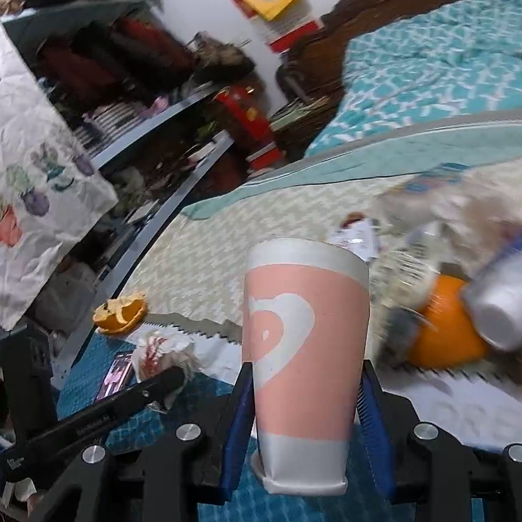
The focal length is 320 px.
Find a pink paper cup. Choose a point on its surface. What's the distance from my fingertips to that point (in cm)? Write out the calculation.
Where the fingertips would meet: at (307, 386), depth ≈ 12.9 cm
Pink paper cup: at (306, 292), depth ≈ 10.6 cm
Ahead = object depth - fingertip depth = 10.6 - 12.9 = -2.3 cm
Right of the fingertips ≈ 0.0 cm
Down from the fingertips ≈ -3.8 cm
Total distance = √(ahead² + right² + down²) = √((-2.3)² + 0.0² + (-3.8)²) = 4.4 cm
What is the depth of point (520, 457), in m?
0.06
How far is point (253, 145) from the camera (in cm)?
182.6
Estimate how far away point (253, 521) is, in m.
0.17
